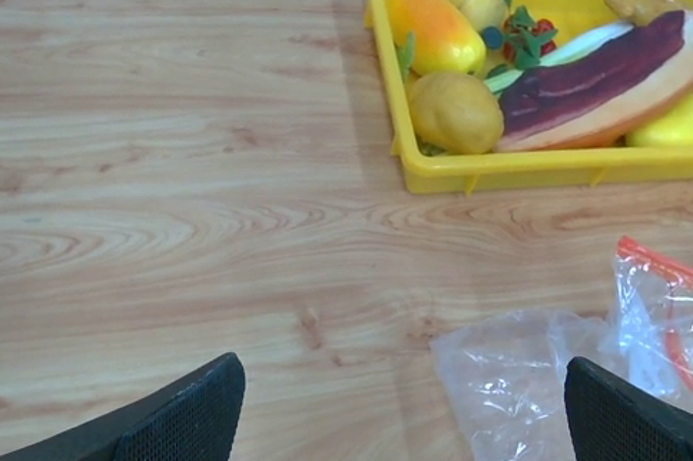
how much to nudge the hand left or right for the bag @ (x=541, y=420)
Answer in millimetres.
right by 104

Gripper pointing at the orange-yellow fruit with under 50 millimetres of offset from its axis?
no

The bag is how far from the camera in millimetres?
429

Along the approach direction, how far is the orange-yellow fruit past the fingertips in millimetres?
410

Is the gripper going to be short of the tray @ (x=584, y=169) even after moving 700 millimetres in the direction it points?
no

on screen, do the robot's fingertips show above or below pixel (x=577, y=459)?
above

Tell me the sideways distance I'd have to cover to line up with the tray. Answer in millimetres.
right by 155

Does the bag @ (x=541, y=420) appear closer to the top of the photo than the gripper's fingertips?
no

